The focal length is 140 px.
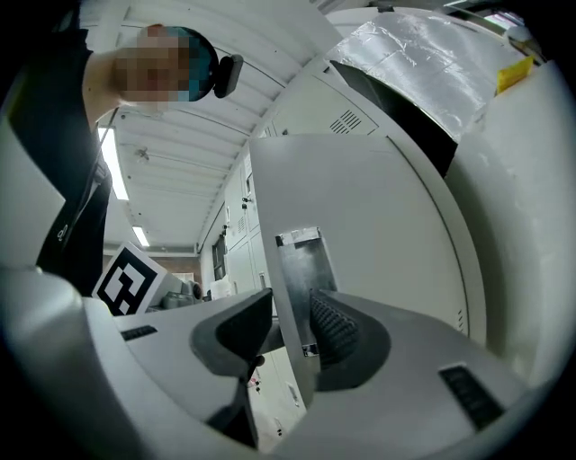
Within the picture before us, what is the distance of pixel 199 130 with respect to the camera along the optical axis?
130.5 centimetres

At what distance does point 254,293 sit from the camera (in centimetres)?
9.8

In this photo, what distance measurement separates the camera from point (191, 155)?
158.3 cm

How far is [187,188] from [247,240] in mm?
2412

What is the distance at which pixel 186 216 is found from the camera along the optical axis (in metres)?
2.88

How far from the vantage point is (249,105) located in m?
1.24

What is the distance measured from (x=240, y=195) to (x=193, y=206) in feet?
8.96

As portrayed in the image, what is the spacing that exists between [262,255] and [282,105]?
0.65 meters

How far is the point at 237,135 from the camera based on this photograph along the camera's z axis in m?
1.56

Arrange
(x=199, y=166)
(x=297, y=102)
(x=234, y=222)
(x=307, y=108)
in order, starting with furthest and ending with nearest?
(x=199, y=166)
(x=234, y=222)
(x=297, y=102)
(x=307, y=108)

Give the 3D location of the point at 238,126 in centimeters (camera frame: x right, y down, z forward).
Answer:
(-65.7, -128.8, 145.3)

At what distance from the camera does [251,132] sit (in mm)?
1593

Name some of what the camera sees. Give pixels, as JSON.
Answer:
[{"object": "metal latch plate", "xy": [301, 269]}]

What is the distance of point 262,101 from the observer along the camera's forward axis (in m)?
1.23

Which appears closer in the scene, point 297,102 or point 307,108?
point 307,108

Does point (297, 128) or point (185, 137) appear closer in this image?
point (297, 128)

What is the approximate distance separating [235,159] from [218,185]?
70.8cm

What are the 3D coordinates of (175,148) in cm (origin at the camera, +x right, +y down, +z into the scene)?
(-154.6, -105.4, 136.6)
